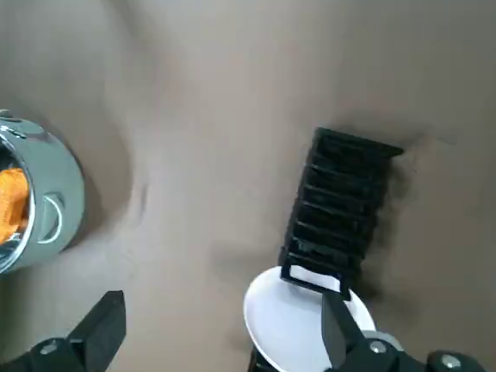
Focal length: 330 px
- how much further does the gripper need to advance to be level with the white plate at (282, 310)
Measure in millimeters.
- about 309 millimeters
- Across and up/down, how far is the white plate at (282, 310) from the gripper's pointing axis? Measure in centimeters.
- 6.3 centimeters to the right, 17.4 centimeters down
